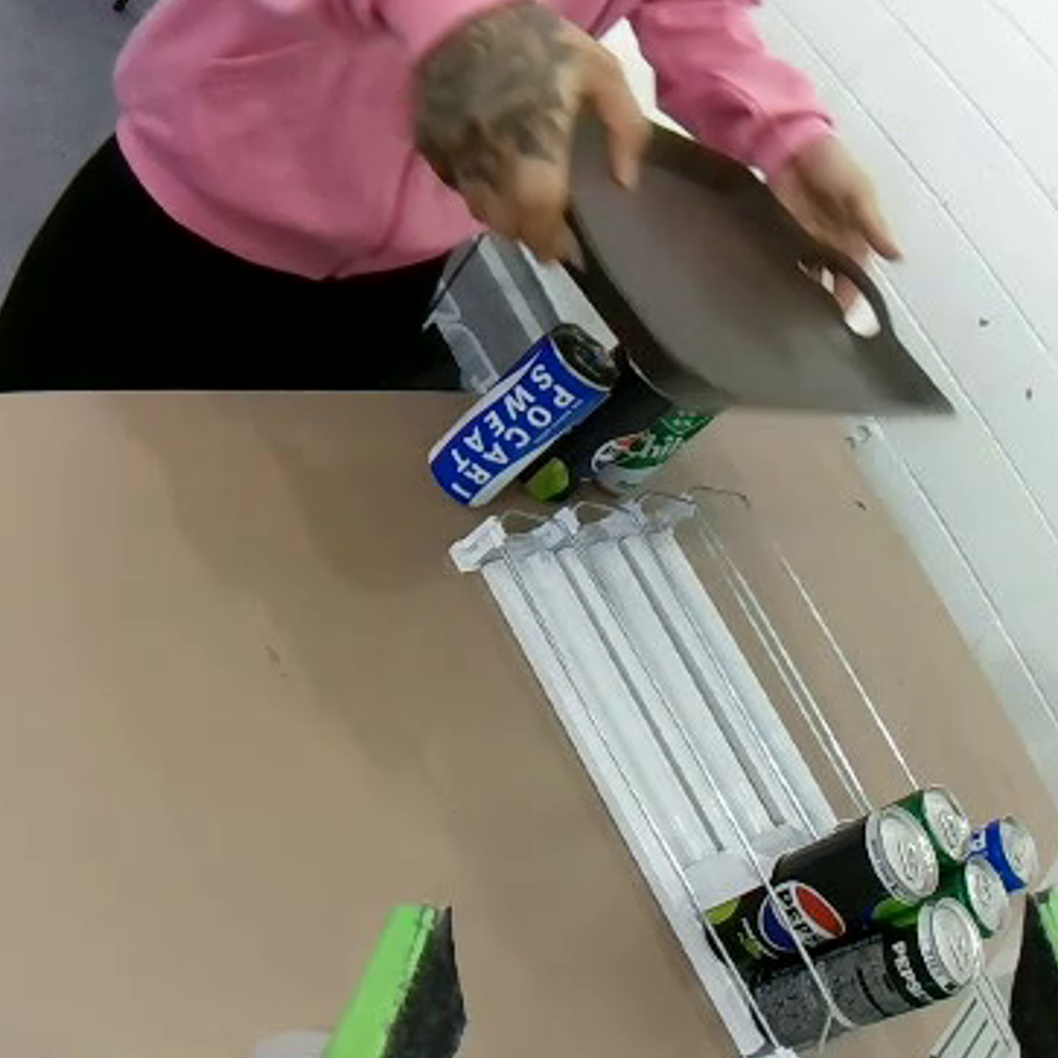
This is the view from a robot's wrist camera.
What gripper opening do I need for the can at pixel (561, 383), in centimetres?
4.8
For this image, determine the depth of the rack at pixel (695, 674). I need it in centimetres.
74.4
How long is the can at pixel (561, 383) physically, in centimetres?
13.4
